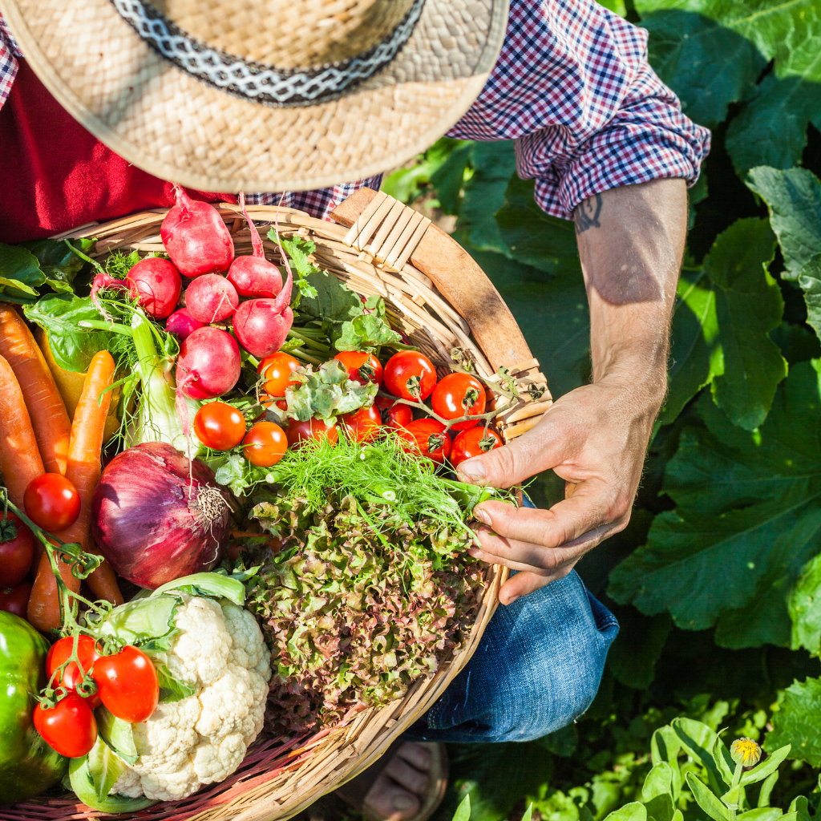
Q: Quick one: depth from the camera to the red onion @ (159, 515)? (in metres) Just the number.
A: 0.619
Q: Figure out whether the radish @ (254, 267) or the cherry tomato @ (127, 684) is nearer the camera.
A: cherry tomato
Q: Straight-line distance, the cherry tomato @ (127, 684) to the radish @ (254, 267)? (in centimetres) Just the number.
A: 27.4
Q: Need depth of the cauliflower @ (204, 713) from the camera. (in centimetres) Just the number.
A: 60.2
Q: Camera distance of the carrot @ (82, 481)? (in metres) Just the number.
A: 0.663
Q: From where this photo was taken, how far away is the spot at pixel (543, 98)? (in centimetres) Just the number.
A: 70.1
